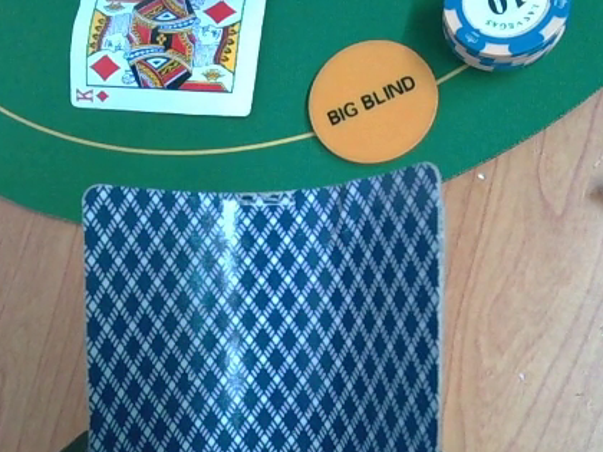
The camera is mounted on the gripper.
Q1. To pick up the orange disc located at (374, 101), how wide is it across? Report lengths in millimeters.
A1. 48 mm

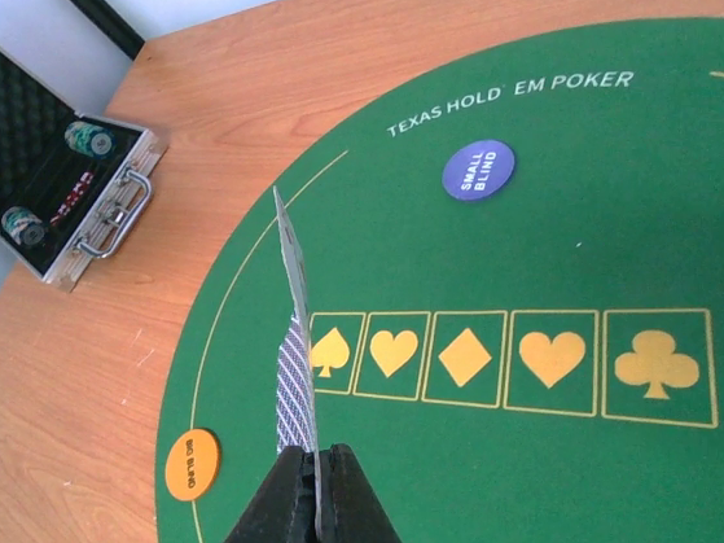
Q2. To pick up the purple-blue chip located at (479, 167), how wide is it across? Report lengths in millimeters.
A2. 47 mm

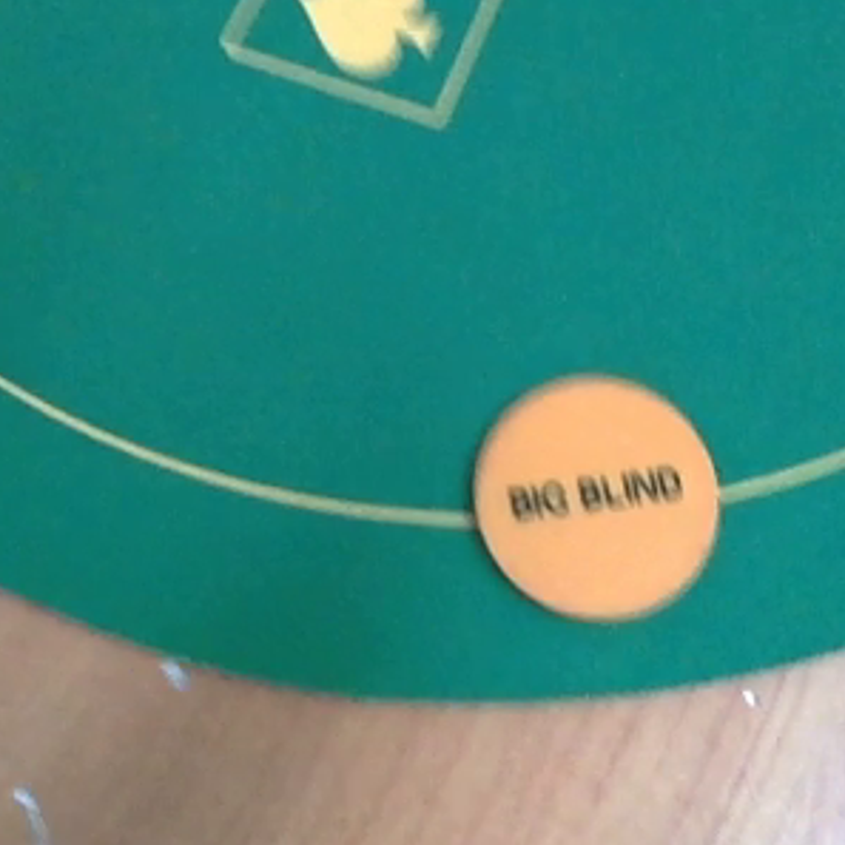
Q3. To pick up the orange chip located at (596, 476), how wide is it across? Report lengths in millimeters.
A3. 49 mm

